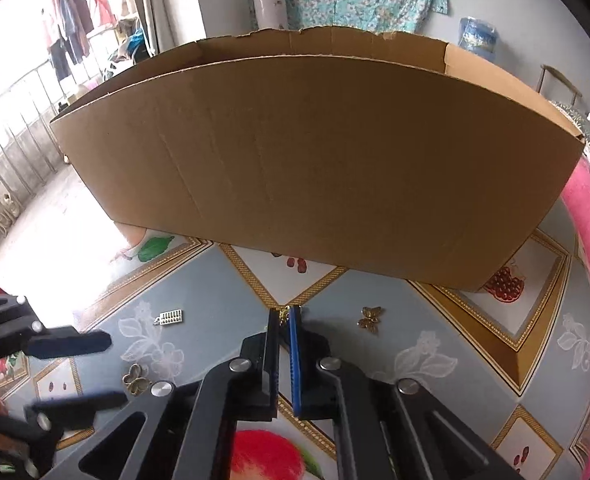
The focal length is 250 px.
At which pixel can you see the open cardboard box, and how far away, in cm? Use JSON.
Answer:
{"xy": [325, 168], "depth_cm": 10.4}

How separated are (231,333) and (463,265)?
14.6 centimetres

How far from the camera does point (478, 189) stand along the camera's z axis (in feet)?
0.28

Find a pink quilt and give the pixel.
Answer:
(588, 238)

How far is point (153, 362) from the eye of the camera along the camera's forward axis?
0.421 ft

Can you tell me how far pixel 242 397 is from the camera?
0.07 meters

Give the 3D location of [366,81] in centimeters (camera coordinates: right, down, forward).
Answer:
(2.4, -5.2, 6.8)

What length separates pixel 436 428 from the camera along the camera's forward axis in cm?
5.2

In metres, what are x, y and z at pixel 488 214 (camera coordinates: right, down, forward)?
(0.090, -0.013, 0.092)

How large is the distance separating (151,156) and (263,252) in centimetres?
9.9

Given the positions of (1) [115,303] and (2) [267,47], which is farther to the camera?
(2) [267,47]

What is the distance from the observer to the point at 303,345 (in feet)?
0.31

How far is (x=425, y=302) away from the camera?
0.14m

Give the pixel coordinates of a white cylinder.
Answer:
(269, 8)

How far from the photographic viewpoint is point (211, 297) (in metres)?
0.16

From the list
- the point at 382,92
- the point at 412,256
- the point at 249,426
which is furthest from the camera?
the point at 412,256

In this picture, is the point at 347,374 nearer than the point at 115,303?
Yes

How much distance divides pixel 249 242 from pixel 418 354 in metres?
0.13

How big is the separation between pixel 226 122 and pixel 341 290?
116 millimetres

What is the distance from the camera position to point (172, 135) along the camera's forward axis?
106 mm
